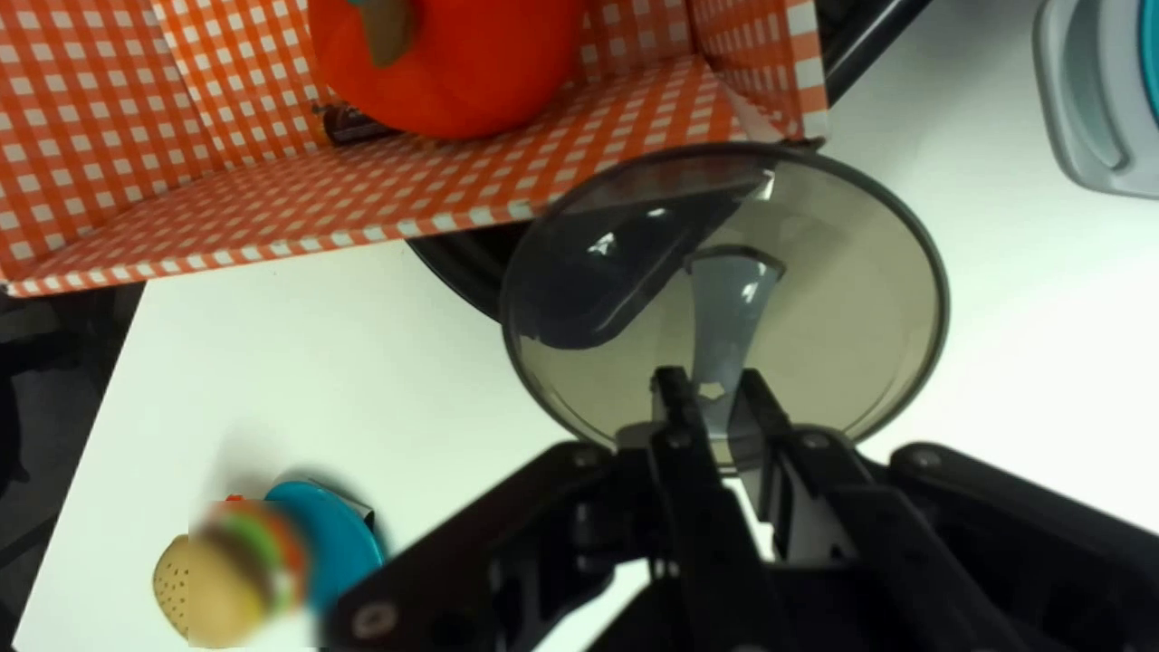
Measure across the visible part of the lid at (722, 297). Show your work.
Physical span ≈ 6.9 cm
Endpoints: (719, 143), (726, 429)
Span in the image = √((726 - 719)² + (429 - 143)²) = 286 px
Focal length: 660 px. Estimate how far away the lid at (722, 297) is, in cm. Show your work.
Depth = focal length · physical span / span in the image = 660 · 6.9 / 286 = 15.9 cm
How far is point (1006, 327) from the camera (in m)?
0.234
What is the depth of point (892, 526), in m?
0.095
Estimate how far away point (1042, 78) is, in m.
0.145
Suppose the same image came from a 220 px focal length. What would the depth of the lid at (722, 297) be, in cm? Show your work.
Depth = focal length · physical span / span in the image = 220 · 6.9 / 286 = 5.3 cm
